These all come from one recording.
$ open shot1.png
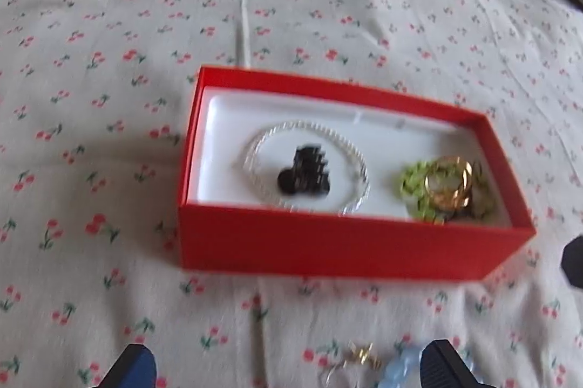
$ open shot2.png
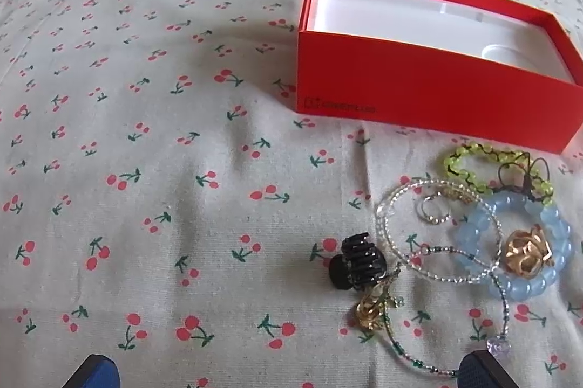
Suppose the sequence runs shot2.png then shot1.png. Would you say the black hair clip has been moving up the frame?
Yes
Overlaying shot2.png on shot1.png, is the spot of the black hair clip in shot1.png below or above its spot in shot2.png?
Above
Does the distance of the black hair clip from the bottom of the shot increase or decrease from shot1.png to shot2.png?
Decrease
